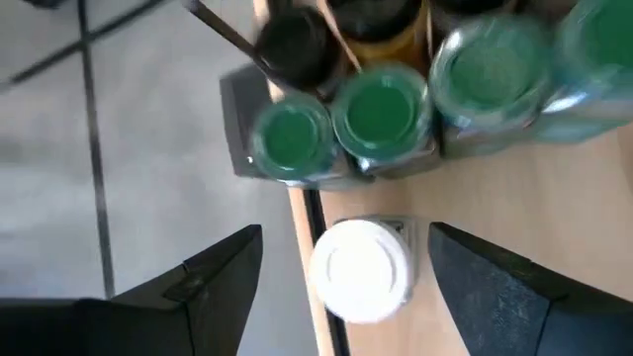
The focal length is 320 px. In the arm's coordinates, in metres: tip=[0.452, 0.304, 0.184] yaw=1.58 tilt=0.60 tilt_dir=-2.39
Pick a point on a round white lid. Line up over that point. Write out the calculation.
Round white lid: pixel (361, 269)
Where the gripper would land: (373, 230)
Offset right in the image ≈ -0.005 m
Offset up in the image ≈ -0.017 m
Image right, in the arm's axes = (cos(yaw), sin(yaw)) = (cos(1.58), sin(1.58)) = (-0.009, 1.000)
Image up, in the arm's axes = (-sin(yaw), cos(yaw)) = (-1.000, -0.009)
Move = offset right * image right + offset up * image up = -0.005 * (-0.009, 1.000) + (-0.017) * (-1.000, -0.009) = (0.017, -0.005) m
Target = tip + move = (0.452, 0.304) + (0.017, -0.005) = (0.469, 0.299) m
Length of the move = sqrt(0.017^2 + (-0.005)^2) = 0.018 m
Already lined up (within 0.02 m)? 0.018 < 0.02, so yes
